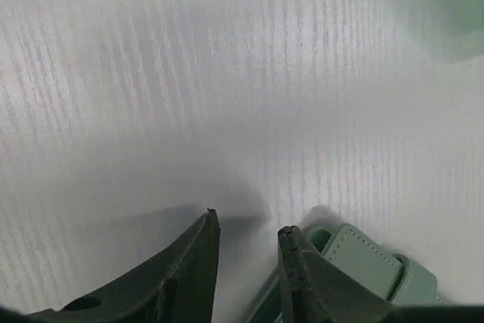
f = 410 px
**Which way should I jog the tool to line it up with the card holder at (367,262), left or right?**
right

